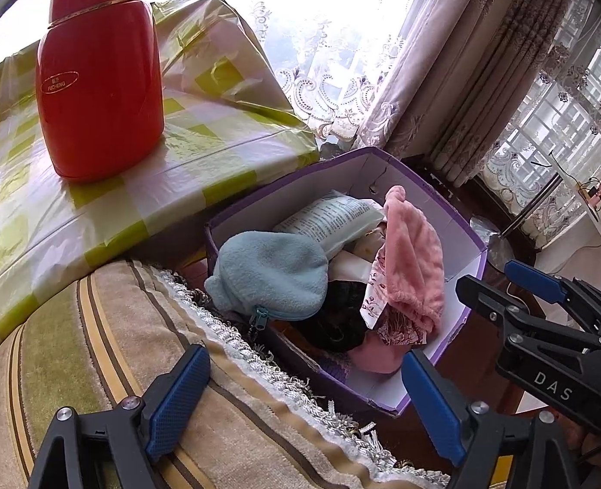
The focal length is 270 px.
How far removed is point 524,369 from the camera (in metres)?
0.07

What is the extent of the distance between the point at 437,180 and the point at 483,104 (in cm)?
66.6

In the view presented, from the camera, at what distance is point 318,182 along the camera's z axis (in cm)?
35.1

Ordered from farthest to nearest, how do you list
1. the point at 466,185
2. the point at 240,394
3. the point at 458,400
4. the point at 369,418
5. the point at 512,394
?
the point at 466,185, the point at 512,394, the point at 369,418, the point at 240,394, the point at 458,400

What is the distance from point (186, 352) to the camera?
0.10 meters

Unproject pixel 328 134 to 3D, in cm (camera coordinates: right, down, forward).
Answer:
(12.7, -51.8, 117.5)

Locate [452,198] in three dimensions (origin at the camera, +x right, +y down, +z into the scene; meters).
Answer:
(1.026, -0.340, 1.594)

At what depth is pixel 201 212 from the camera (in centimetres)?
22.9

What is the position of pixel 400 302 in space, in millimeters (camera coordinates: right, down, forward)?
(96, 54, 238)

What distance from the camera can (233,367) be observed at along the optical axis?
110mm

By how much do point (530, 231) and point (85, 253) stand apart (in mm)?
2108

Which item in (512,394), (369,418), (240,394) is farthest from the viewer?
(512,394)

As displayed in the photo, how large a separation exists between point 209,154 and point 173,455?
0.25 meters

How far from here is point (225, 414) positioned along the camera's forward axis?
0.08 metres

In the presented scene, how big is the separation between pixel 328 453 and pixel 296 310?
0.12 metres

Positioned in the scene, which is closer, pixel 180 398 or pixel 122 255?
pixel 180 398

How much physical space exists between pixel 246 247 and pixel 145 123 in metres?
0.16

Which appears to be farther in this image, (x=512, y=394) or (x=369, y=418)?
(x=512, y=394)

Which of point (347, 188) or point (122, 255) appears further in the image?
point (347, 188)

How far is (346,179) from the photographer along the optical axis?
419 mm

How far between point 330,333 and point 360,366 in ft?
0.28

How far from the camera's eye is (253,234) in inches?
7.91

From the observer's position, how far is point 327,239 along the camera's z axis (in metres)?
0.28
